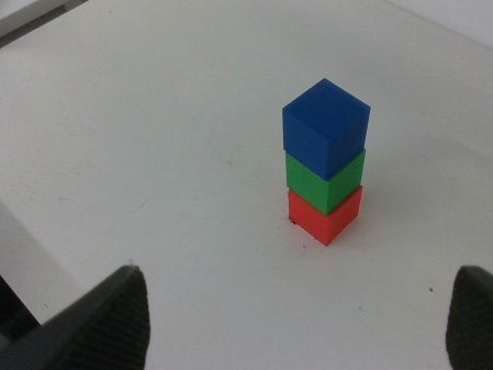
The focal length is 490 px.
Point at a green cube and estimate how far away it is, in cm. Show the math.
Pixel: (321, 192)
Opposite edges: (286, 184), (360, 182)
Size in pixels = √((360 − 286)² + (184 − 182)²) = 74 px
Actual size ≈ 6.6 cm
Distance = focal length × actual size / size in pixels = 490 × 6.6 / 74 = 43.7 cm
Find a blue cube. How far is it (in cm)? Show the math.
Pixel: (326, 115)
Opposite edges: (291, 103), (359, 152)
Size in pixels = √((359 − 291)² + (152 − 103)²) = 84 px
Actual size ≈ 7.0 cm
Distance = focal length × actual size / size in pixels = 490 × 7.0 / 84 = 40.8 cm
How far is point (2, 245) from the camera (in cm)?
49.4
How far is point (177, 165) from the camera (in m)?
0.55
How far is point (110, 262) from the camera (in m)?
0.48
